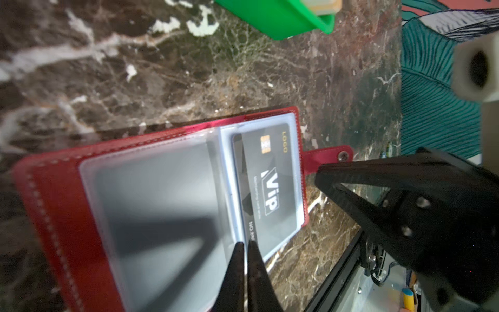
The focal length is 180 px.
Query: Quick question, how long is the dark VIP credit card (millimetres)?
Result: 84 millimetres
Query: Tell me the distance from the viewpoint to the dark VIP credit card. Measure in millimetres.
Result: 121 millimetres
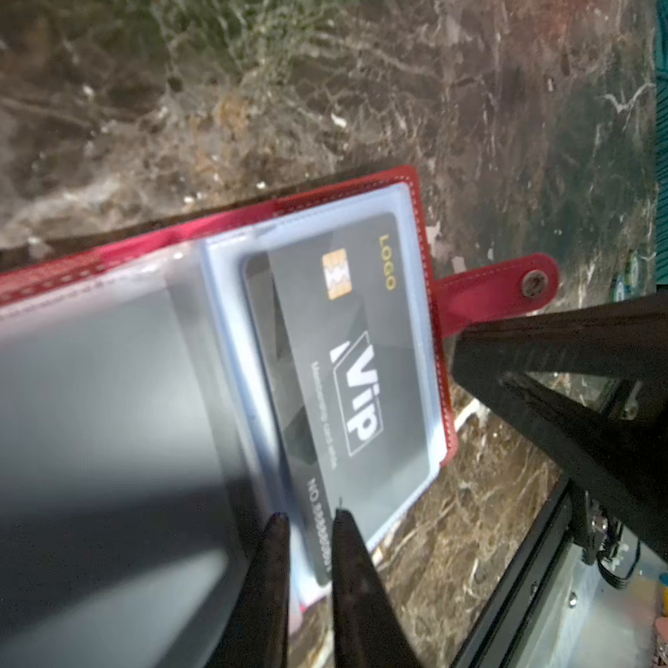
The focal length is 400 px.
Query: Quick question, how long is the dark grey VIP card at (328, 300) (millimetres)?
Result: 84 millimetres
Query: Tell me the distance from the viewpoint to the dark grey VIP card at (328, 300). Measure in millimetres.
Result: 103 millimetres
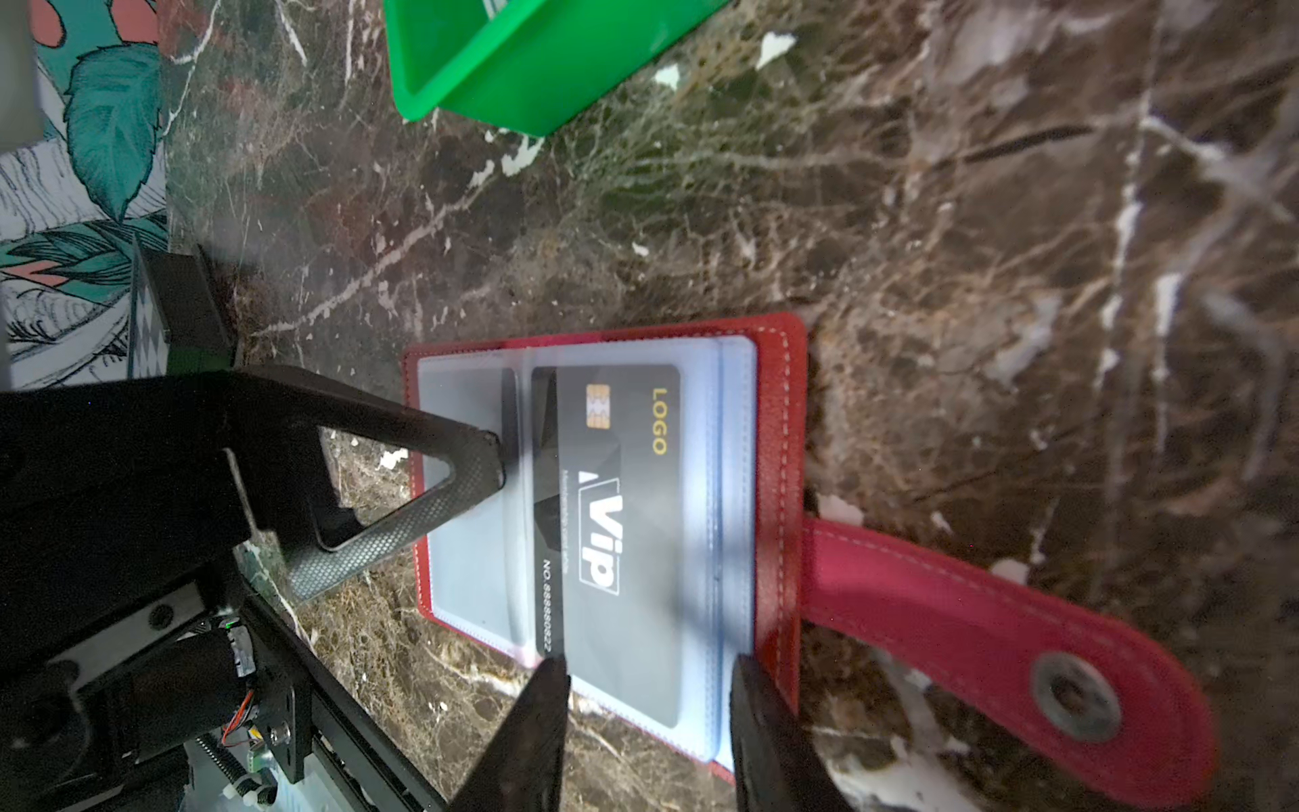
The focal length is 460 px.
Query: Quick question, how long is the dark VIP card at (606, 413) (millimetres)?
Result: 84 millimetres
Query: Tell me the distance from the viewpoint to the dark VIP card at (606, 413). Measure in millimetres.
Result: 120 millimetres
